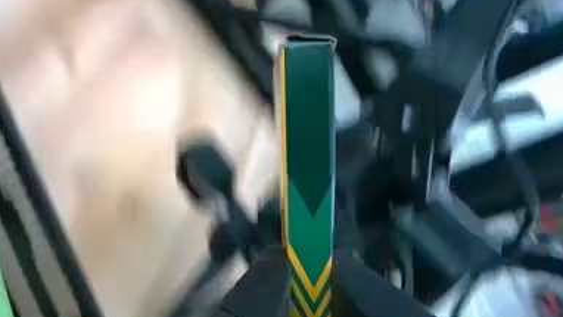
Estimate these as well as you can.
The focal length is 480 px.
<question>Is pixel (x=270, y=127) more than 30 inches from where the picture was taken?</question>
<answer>No.</answer>
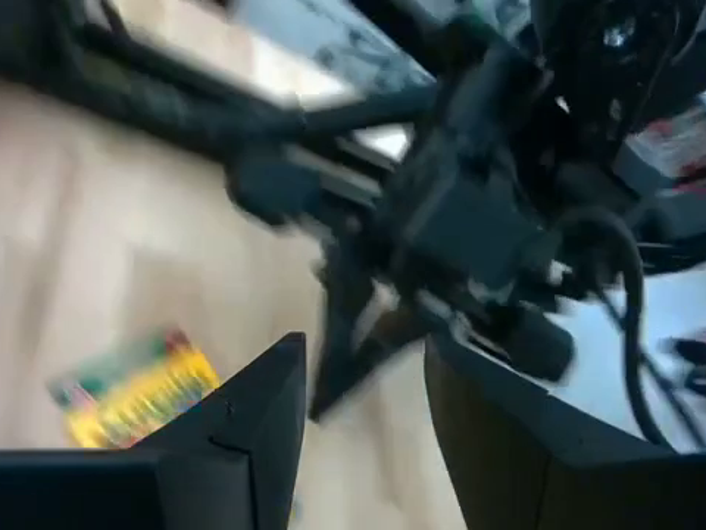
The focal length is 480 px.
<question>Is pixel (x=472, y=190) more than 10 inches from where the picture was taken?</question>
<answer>No.</answer>
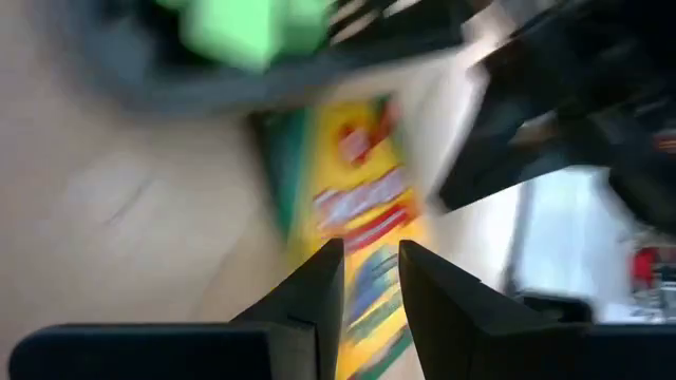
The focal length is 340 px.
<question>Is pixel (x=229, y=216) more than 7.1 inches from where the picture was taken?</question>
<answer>No.</answer>
